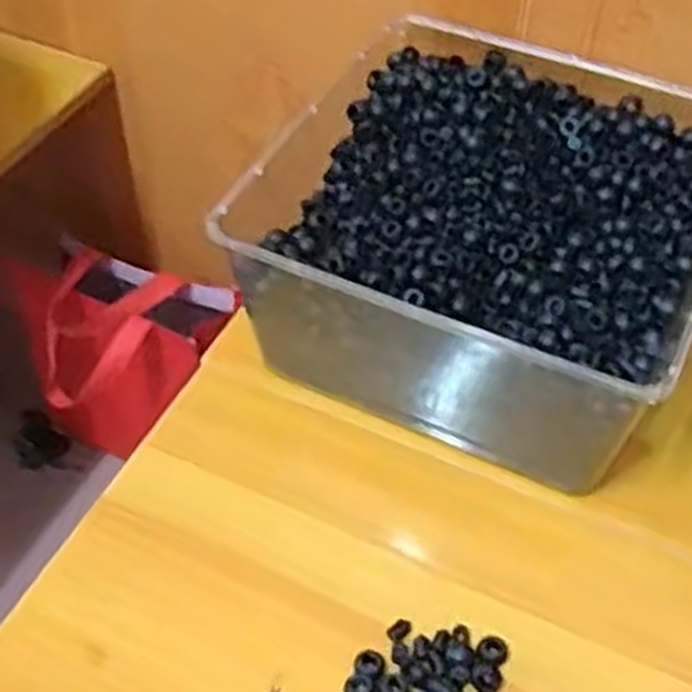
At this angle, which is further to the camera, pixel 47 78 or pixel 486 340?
pixel 47 78

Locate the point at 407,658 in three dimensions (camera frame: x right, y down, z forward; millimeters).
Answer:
(35, 180, 581)

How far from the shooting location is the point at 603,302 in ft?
2.256

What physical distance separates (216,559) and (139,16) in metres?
0.567

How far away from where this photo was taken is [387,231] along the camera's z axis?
2.341 ft

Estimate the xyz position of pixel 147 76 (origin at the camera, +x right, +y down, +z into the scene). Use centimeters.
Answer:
(-20.0, -27.2, 99.9)

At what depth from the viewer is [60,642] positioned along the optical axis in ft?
1.942

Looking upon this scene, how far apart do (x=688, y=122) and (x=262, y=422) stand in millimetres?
381

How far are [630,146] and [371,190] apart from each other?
0.191 m

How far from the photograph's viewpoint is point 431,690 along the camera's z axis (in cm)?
57.2

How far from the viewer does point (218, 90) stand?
975mm

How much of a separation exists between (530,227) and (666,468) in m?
0.192

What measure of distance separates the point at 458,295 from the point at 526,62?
0.648 ft

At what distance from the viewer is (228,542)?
655 mm

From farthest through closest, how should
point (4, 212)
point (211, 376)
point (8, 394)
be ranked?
point (8, 394)
point (4, 212)
point (211, 376)

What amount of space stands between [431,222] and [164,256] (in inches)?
19.39

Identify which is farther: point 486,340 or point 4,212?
point 4,212

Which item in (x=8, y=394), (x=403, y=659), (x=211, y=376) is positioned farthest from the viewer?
(x=8, y=394)

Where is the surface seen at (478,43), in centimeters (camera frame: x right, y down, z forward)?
(10.2, -23.5, 76.9)

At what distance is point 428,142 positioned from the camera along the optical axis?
73.5 cm

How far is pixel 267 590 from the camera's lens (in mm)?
635

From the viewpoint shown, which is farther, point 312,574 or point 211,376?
point 211,376

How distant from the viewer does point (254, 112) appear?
0.965m
